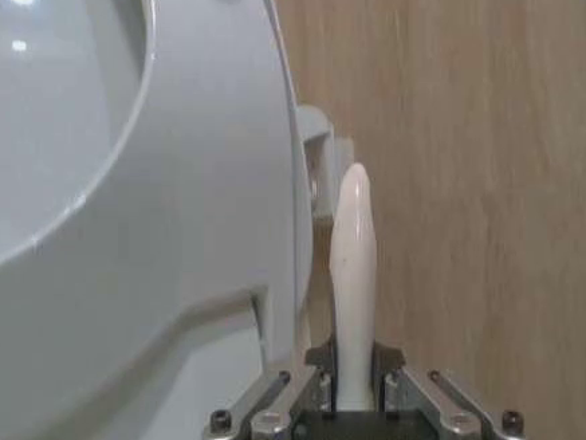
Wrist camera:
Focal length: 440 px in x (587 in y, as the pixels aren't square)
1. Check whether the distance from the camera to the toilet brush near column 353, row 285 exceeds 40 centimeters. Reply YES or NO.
NO
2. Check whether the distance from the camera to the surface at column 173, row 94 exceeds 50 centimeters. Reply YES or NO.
NO
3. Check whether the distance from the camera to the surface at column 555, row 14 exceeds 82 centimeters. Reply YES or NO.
NO
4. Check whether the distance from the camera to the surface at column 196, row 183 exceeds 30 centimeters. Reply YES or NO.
NO
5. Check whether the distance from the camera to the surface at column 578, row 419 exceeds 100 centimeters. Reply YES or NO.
NO
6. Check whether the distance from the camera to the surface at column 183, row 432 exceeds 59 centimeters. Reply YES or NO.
NO
